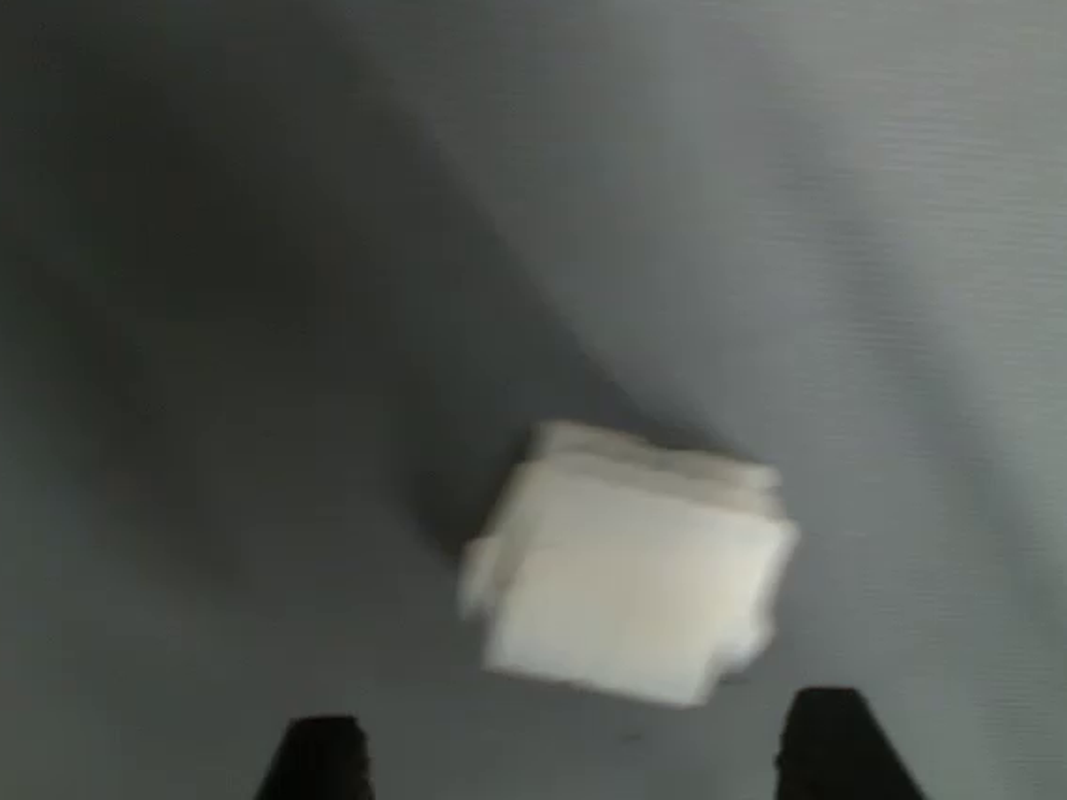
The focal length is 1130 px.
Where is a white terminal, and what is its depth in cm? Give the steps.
Location: (623, 574)
Endpoints: (599, 690), (653, 447)
Apparent span = sqrt((653 - 599)^2 + (690 - 447)^2) = 249 px
Physical span ≈ 2.6 cm
Distance = focal length * physical span / apparent span = 1130 * 2.6 / 249 = 11.8 cm
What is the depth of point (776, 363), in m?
0.115
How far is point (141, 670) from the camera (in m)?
0.133
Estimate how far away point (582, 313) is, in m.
0.112
